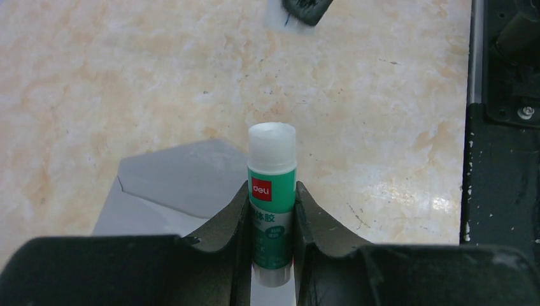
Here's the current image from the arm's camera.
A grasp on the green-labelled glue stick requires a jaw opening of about 0.7 inches.
